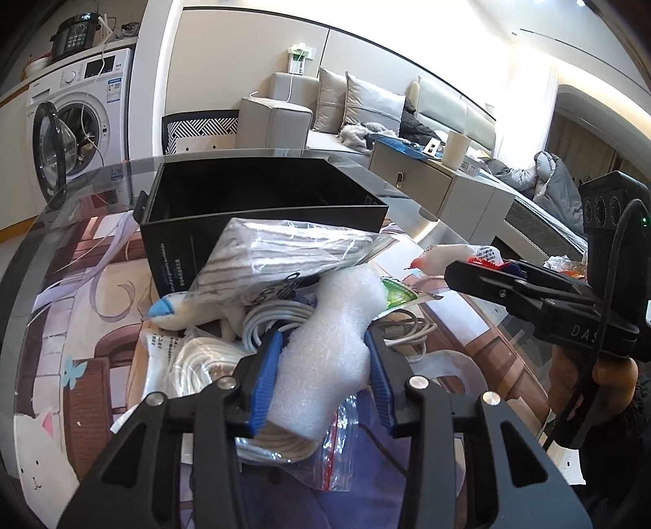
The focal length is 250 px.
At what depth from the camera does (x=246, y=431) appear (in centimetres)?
6.1

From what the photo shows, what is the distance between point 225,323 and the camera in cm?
14.9

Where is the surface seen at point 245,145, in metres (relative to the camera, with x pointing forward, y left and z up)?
(1.260, 0.452, 0.721)

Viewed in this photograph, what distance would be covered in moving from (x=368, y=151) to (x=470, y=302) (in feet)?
3.704

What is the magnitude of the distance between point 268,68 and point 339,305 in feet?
5.898

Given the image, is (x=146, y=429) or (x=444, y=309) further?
(x=444, y=309)

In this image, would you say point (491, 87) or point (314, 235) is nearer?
point (314, 235)

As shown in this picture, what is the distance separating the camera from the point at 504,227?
1.382 m

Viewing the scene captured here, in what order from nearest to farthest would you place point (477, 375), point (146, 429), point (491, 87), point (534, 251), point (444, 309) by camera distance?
point (146, 429), point (477, 375), point (444, 309), point (534, 251), point (491, 87)

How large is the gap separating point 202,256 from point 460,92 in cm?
313.9

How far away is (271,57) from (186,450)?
6.163ft

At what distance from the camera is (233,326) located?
14.5 centimetres

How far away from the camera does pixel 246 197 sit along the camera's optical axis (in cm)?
24.5

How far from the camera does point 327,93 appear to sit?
1.303 meters

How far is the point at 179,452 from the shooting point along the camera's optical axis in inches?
2.14

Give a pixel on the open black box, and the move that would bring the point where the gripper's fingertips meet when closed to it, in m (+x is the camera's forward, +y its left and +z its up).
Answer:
(261, 191), offset (0.118, 0.066, 0.117)

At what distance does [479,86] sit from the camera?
201.5 centimetres

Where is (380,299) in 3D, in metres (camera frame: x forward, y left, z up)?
(0.127, -0.029, -0.015)
